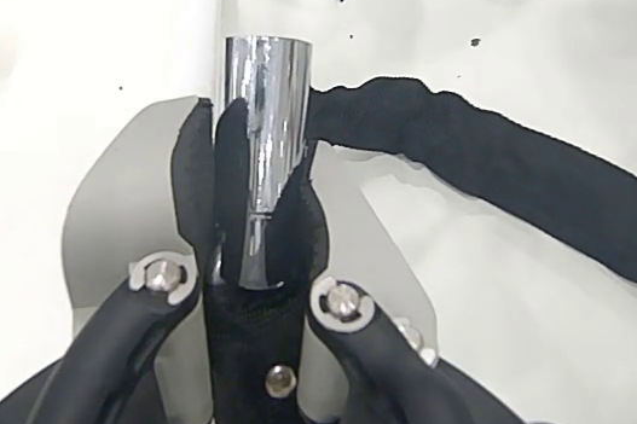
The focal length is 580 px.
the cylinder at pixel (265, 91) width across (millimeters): 18
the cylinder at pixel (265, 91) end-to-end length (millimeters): 50
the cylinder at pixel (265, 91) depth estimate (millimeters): 117
